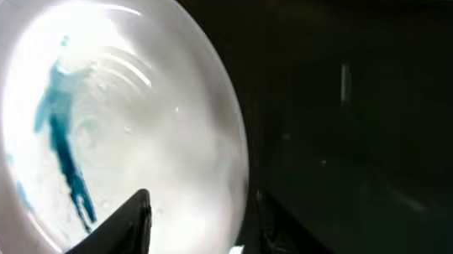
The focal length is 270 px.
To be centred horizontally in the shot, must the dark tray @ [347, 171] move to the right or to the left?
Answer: Left.
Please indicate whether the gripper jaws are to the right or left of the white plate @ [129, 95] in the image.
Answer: Right.
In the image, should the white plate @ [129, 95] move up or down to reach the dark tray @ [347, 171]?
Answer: Down.
